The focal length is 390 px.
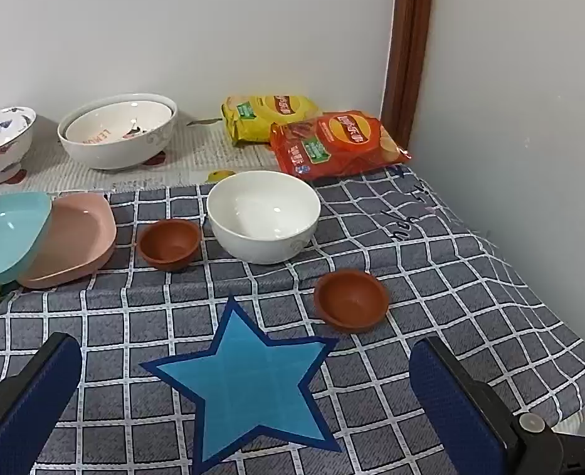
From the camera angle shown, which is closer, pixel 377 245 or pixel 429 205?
pixel 377 245

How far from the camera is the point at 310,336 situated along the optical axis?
35.5 centimetres

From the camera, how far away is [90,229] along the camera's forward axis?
0.432 metres

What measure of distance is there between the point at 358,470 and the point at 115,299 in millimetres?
271

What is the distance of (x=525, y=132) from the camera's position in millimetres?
488

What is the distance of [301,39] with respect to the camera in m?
0.655

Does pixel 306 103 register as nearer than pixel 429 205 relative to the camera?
No

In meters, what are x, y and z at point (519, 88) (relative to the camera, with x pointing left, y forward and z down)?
(-0.346, 0.475, -0.215)

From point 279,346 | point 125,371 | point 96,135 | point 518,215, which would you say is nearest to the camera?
point 125,371

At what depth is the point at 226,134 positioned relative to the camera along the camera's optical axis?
65.1cm

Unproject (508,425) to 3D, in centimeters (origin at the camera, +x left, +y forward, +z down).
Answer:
(-5.0, 7.0, 4.2)

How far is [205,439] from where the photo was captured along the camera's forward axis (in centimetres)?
27.0

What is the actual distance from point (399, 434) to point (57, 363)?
0.922ft

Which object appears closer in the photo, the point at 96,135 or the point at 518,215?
the point at 518,215

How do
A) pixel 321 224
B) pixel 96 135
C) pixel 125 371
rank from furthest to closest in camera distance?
1. pixel 96 135
2. pixel 321 224
3. pixel 125 371

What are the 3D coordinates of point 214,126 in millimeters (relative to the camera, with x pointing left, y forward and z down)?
(139, 668, -200)

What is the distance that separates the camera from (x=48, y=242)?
0.404 m

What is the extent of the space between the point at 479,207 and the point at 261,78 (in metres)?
0.461

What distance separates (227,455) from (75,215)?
1.156 ft

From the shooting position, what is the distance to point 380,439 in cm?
27.9

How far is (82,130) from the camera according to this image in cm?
56.4

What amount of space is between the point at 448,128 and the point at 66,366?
0.716 metres

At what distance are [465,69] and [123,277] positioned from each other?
2.029ft
